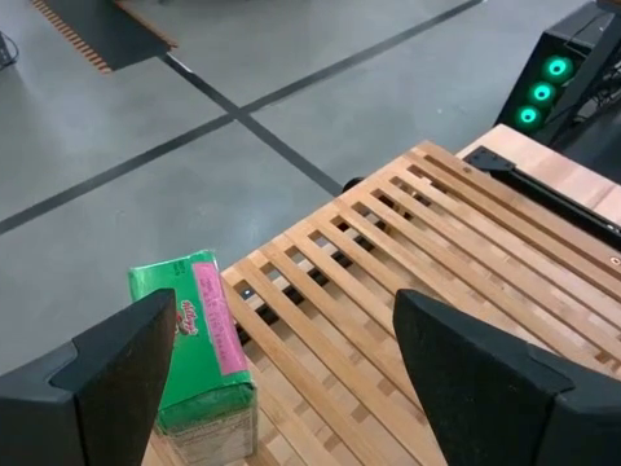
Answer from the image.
**Say the move that gets the fingers lined up with the green cereal box located at [207, 409]. A rough figure will do.**
Left: 3 cm / down: 6 cm

**Please tell me the depth of the green cereal box located at [207, 409] as seen from the camera. A rough figure will do.**
Around 16 cm

